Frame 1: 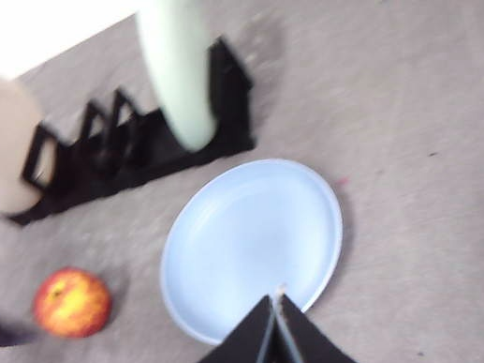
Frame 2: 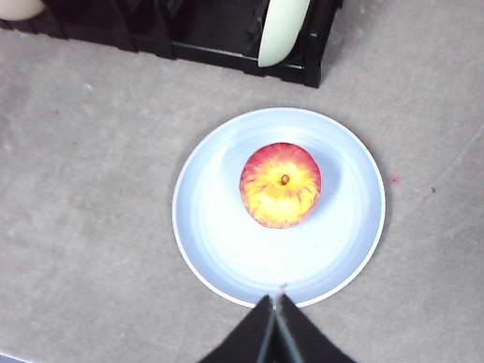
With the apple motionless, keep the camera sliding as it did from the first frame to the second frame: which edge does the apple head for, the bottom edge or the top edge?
the top edge
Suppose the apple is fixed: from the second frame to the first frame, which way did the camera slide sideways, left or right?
right
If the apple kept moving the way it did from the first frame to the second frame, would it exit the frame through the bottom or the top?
the top
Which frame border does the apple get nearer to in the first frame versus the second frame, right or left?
left
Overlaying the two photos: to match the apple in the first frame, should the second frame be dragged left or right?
left
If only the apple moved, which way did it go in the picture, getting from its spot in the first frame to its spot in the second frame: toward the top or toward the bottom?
toward the top
